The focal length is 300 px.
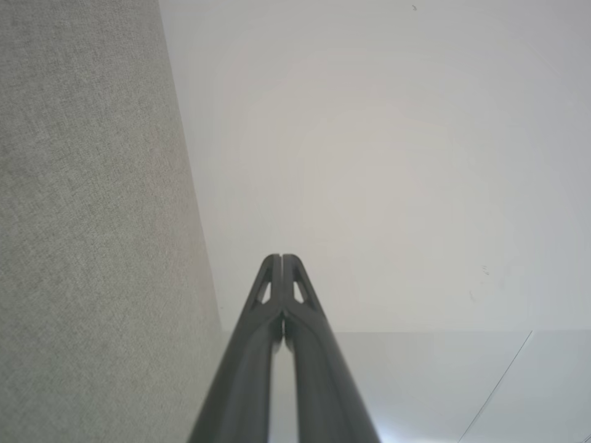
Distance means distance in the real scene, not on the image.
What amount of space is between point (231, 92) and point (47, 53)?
0.380 meters

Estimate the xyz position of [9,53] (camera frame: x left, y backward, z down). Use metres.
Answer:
(0.140, -0.133, -0.082)

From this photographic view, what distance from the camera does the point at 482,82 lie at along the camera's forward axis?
1.565ft

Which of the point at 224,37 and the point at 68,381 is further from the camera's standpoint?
the point at 224,37

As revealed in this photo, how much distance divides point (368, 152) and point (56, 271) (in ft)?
1.636

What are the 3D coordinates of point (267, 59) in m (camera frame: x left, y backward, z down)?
(0.047, -0.485, -0.269)

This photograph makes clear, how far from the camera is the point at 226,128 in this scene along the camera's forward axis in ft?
1.777

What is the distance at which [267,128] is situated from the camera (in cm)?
53.9

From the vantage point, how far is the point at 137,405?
25.4cm

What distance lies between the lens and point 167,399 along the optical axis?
314 millimetres

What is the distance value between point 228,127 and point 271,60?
0.450 feet

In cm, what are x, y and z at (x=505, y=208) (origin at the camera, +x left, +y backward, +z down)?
(-41.2, -59.3, -2.6)

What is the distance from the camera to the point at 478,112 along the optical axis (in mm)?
504

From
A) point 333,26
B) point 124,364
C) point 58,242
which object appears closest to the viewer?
point 58,242

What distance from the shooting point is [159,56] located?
0.999ft

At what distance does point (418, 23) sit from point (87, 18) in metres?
0.454

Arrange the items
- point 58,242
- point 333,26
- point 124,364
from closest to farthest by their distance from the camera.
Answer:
point 58,242, point 124,364, point 333,26

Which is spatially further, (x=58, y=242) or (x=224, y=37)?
(x=224, y=37)

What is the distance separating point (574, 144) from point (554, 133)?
47 mm

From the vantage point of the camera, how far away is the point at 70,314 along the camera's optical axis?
0.574ft

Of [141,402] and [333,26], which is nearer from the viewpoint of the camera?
[141,402]

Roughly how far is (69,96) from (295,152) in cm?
41.3

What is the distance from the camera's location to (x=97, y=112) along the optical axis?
0.651 feet
